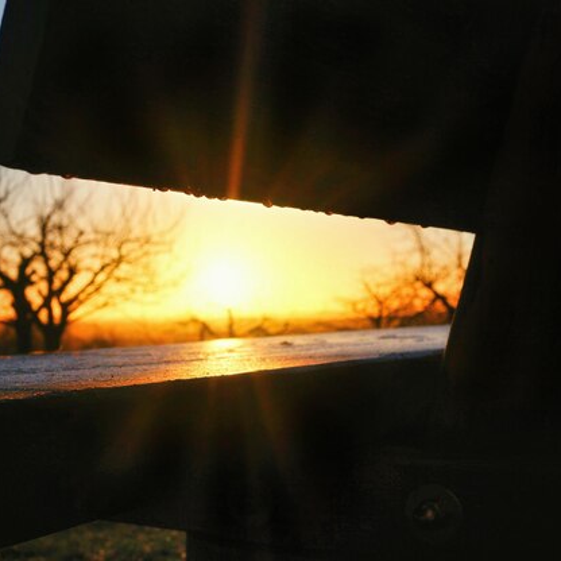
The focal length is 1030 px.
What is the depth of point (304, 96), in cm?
42.4
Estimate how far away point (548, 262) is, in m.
0.470
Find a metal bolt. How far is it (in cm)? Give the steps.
Pixel: (433, 513)
Endpoints: (418, 487), (448, 540)
Apparent size = sqrt((448 - 418)^2 + (540 - 487)^2) = 61 px
True size: about 2.8 cm
Depth = focal length * true size / apparent size = 1030 * 2.8 / 61 = 47.3 cm
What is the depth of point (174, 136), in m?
0.401
